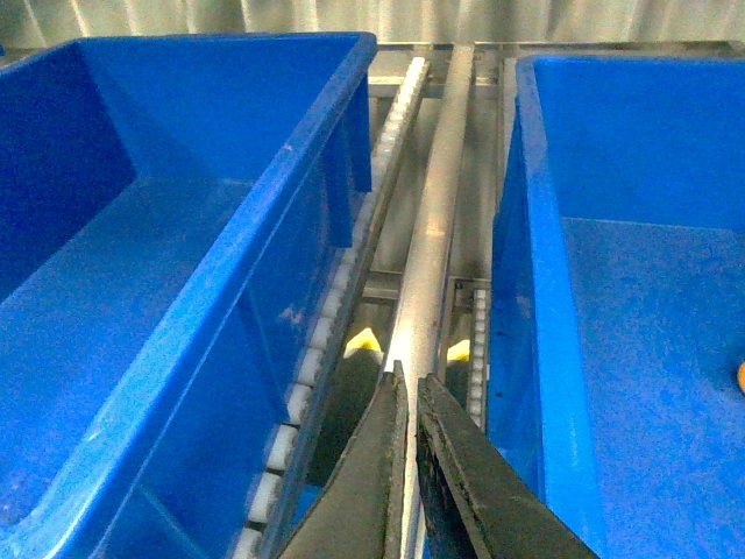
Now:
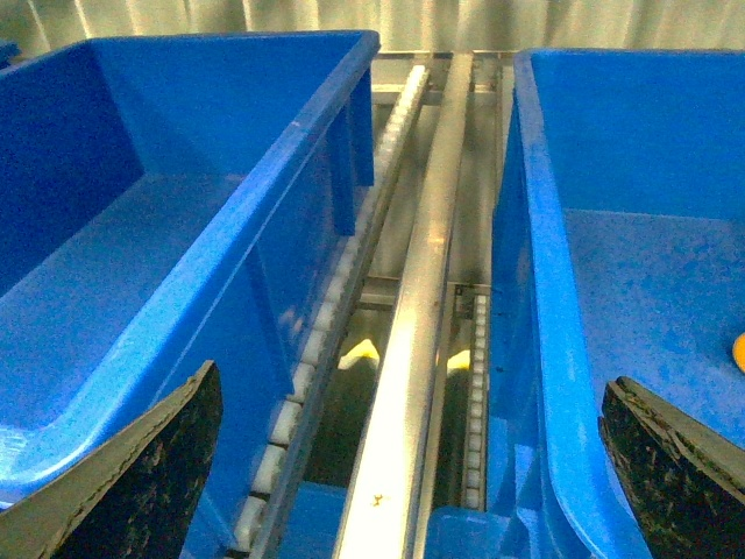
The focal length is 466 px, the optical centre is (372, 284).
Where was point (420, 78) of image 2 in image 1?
[420, 71]
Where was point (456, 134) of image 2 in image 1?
[457, 135]
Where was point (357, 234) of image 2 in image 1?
[355, 243]
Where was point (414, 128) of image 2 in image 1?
[414, 124]
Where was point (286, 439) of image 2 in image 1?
[282, 465]
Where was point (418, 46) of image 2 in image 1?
[418, 36]
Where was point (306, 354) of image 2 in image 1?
[302, 375]
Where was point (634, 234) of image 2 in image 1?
[638, 245]
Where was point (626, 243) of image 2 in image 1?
[630, 256]
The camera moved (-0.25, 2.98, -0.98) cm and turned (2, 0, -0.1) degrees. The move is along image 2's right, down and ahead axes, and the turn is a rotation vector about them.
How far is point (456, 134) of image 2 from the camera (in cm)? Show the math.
Match in image 1: (457, 135)
Lens distortion: small
With the camera's turn undone = (457, 135) rotated by (-2, 0, 0.1) degrees = (456, 153)
Disparity in y = 153 − 134 = 19 px
Pixels from centre = 153 − 284 = -131 px
Depth = (focal length × move down − pixels from centre × move ahead) ÷ disparity = (466 × 2.98 − (-131) × (-0.98)) ÷ 19 = (1388.68 − 128.38) ÷ 19 = 1260.3 ÷ 19 = 66.3 cm
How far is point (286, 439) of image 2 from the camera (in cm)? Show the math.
Match in image 1: (282, 465)
Lens distortion: small
With the camera's turn undone = (282, 465) rotated by (-2, 0, 0.1) degrees = (280, 484)
Disparity in y = 484 − 439 = 45 px
Pixels from centre = 484 − 284 = 200 px
Depth = (focal length × move down − pixels from centre × move ahead) ÷ disparity = (466 × 2.98 − 200 × (-0.98)) ÷ 45 = (1388.68 − (-196)) ÷ 45 = 1584.68 ÷ 45 = 35.2 cm
